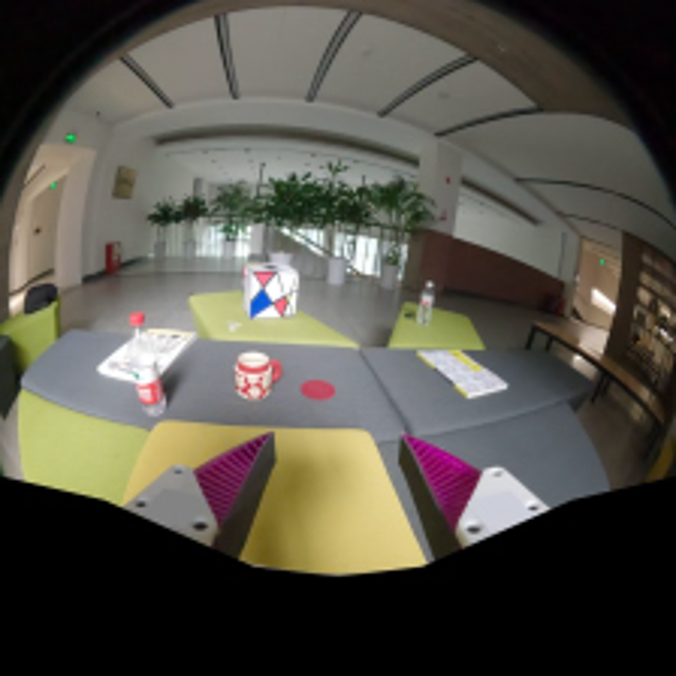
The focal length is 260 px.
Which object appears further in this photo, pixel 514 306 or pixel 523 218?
pixel 523 218

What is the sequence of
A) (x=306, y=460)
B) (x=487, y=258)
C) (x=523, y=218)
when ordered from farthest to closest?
(x=523, y=218)
(x=487, y=258)
(x=306, y=460)

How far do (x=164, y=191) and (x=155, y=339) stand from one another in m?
7.33

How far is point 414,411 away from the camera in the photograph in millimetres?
643

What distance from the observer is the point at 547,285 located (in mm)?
5824

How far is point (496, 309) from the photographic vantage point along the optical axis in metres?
4.72

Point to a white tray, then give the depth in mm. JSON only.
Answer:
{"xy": [119, 363], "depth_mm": 569}

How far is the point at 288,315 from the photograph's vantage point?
1154 millimetres

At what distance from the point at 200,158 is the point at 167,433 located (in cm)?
815.9

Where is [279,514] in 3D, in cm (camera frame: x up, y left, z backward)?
(-24.8, 8.3, -30.1)

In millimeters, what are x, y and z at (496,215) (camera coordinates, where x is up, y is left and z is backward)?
(4486, -5836, -7691)

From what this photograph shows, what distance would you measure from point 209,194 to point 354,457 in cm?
1119.0

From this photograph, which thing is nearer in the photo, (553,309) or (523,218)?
(553,309)

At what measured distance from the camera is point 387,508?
0.33 meters

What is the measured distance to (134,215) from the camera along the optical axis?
4.05 metres

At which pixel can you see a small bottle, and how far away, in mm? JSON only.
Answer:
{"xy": [427, 303], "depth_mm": 1342}

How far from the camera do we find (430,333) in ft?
4.13

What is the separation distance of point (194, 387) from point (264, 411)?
0.660ft

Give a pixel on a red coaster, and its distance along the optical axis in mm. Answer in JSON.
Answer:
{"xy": [321, 387], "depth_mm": 689}

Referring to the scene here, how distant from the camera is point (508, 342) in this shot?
9.395ft
